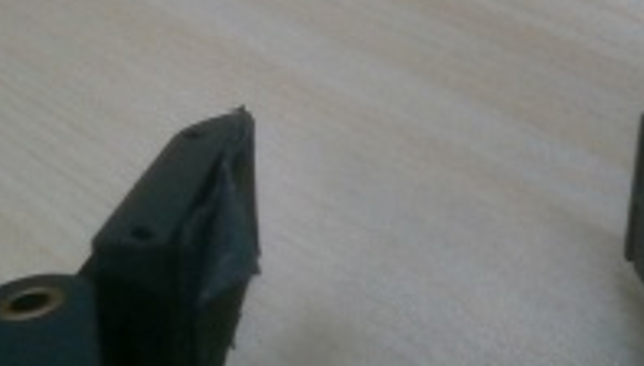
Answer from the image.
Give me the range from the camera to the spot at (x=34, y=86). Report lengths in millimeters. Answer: Looks like 165 mm.
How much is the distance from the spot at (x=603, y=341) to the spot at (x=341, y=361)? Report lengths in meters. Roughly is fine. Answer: I get 0.04 m.
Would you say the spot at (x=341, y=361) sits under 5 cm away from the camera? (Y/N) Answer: N.
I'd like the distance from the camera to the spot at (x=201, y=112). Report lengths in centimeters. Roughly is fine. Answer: The camera is 15 cm from the spot at (x=201, y=112).
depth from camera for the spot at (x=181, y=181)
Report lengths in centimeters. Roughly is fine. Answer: About 8 cm from the camera.
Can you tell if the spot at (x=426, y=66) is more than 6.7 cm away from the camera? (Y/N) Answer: Y.
